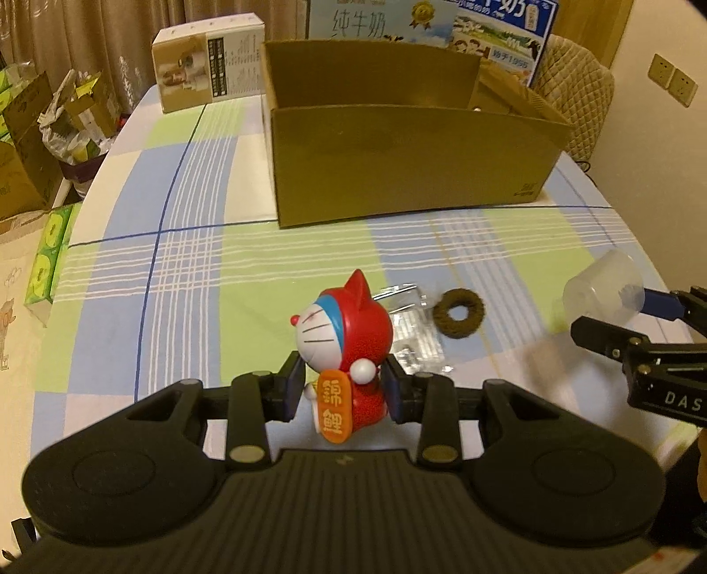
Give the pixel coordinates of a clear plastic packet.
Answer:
[411, 327]

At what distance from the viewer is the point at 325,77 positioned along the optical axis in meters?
0.379

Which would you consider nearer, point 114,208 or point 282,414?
point 282,414

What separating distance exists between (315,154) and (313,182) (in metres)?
0.030

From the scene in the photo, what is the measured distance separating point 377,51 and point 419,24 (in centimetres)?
18.6

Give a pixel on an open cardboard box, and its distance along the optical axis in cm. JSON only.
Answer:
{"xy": [407, 177], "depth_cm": 29.6}

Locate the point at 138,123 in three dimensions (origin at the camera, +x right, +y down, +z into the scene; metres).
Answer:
(-0.342, -0.261, 0.421)

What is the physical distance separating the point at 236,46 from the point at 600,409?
0.653 m

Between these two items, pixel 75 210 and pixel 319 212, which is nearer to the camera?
pixel 319 212

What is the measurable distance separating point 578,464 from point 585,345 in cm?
14.2

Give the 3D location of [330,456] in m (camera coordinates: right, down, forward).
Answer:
(-0.003, 0.036, 0.061)

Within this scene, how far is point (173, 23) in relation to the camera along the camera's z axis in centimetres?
87.3

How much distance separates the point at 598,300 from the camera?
151 millimetres

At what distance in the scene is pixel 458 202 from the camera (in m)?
0.346

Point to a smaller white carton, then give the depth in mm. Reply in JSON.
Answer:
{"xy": [208, 66], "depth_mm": 405}

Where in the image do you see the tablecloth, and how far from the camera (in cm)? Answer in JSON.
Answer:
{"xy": [199, 274], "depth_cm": 27.6}

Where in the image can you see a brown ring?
[458, 312]

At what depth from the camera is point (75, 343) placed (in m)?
0.218

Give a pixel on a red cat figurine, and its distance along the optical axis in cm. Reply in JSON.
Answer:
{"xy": [343, 336], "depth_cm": 12.9}

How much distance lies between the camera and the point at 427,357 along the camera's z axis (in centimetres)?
23.2

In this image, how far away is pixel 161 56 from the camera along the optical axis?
354 mm

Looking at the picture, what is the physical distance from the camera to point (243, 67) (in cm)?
43.1

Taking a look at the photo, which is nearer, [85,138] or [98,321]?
[98,321]
